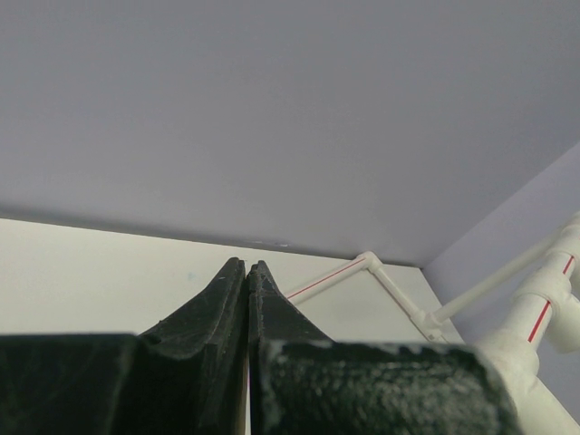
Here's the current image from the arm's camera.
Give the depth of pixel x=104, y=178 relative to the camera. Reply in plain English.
Estimated at 0.540 meters.

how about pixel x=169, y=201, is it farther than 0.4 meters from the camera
Yes.

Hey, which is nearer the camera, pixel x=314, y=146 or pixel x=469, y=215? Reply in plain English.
Pixel x=314, y=146 is the nearer one.

